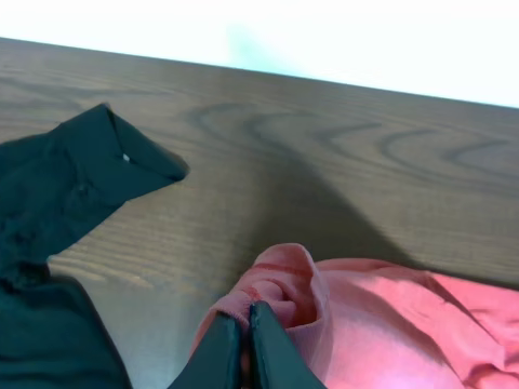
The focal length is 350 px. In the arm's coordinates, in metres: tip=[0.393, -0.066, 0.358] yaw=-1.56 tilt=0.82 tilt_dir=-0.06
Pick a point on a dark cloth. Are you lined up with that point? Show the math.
Dark cloth: at (1, 330)
Spot straight below the gripper: (221, 324)
Gap right in the image: about -0.260 m
Gap up in the image: about -0.009 m
Image right, in the arm's axes = (cos(yaw), sin(yaw)) = (cos(-1.56), sin(-1.56)) = (0.011, -1.000)
Image up, in the arm's axes = (-sin(yaw), cos(yaw)) = (1.000, 0.011)
Move = gap right * image right + gap up * image up = -0.260 * (0.011, -1.000) + (-0.009) * (1.000, 0.011) = (-0.012, 0.260) m
New position = tip + move = (0.393, -0.066) + (-0.012, 0.260) = (0.381, 0.194) m
Length of the move = sqrt((-0.012)^2 + 0.260^2) = 0.260 m
Lined up (within 0.02 m)? 0.260 >= 0.02, so no
